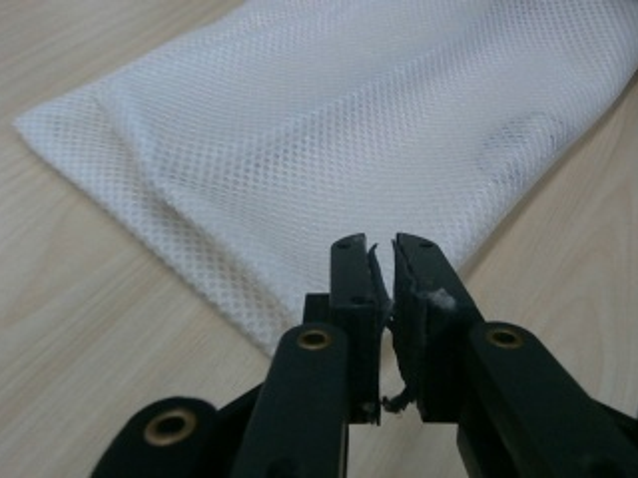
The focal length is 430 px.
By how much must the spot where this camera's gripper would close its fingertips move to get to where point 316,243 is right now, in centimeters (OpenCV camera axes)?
(-1.8, -0.5, 7.4)

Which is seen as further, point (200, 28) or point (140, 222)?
point (200, 28)

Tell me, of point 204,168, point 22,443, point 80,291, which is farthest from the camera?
point 204,168

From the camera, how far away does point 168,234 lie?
18.8 centimetres

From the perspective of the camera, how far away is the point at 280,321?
6.51 inches

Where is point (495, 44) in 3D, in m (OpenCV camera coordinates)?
(0.113, -0.125, 0.269)

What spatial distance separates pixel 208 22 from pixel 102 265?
186 mm

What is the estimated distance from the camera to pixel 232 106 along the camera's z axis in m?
0.234

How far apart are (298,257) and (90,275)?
82mm

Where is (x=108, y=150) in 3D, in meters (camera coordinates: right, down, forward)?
(-0.101, -0.043, 0.215)

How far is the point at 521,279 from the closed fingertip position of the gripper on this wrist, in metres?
0.100

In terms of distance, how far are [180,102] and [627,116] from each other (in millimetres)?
262

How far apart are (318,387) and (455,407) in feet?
0.104

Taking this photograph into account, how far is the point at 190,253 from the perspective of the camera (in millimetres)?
183

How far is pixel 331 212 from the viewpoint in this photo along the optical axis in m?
0.196

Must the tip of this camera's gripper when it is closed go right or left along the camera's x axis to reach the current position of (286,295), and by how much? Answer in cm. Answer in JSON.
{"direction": "left", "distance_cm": 2.9}

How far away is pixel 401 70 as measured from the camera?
252mm

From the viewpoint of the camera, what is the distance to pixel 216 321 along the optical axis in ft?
0.550

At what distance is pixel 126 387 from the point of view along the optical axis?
153 mm

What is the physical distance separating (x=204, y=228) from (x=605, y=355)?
6.68 inches

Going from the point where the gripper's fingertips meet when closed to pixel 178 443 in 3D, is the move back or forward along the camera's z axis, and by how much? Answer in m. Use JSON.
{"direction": "back", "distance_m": 0.057}

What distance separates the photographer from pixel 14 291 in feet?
0.564

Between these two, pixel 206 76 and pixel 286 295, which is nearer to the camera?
pixel 286 295

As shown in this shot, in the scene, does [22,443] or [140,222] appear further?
[140,222]

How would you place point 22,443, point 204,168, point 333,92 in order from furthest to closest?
1. point 333,92
2. point 204,168
3. point 22,443

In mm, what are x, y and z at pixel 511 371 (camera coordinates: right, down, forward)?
(28, 19, 61)

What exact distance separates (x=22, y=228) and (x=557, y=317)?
226 mm
